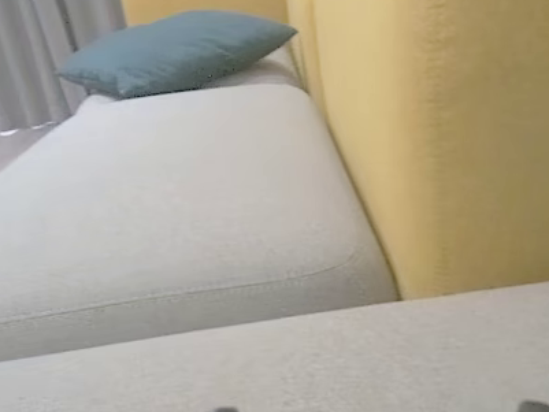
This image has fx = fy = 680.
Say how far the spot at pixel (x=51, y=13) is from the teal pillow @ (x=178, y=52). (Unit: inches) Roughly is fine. About 89in.
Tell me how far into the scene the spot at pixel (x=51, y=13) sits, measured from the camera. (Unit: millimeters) About 3782mm.
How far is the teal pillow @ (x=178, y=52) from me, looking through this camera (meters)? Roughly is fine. About 1.76m.
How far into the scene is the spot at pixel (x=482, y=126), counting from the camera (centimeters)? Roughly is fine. About 54cm.
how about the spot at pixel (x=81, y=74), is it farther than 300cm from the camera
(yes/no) No.
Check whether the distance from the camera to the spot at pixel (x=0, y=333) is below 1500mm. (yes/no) Yes.
